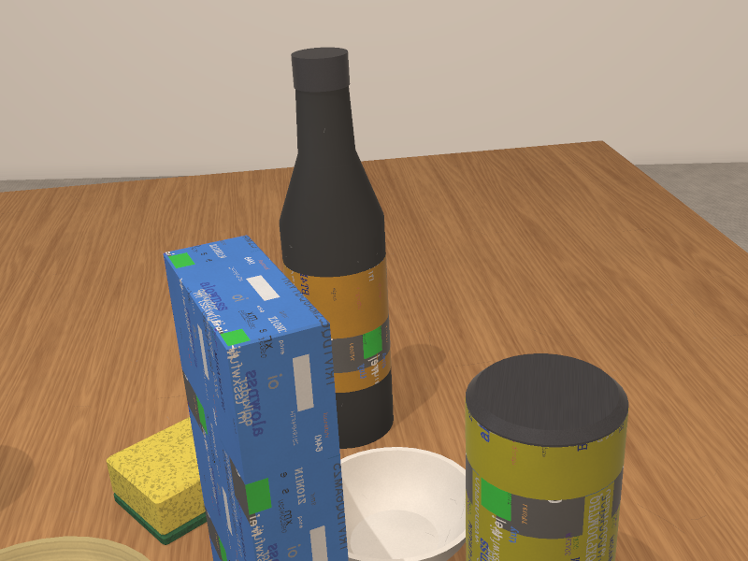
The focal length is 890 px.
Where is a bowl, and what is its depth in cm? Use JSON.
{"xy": [403, 505], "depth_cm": 48.0}
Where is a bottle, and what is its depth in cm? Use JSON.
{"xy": [339, 245], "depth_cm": 48.1}
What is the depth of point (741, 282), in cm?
71.3
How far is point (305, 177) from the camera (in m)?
0.48
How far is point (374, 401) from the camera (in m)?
0.53
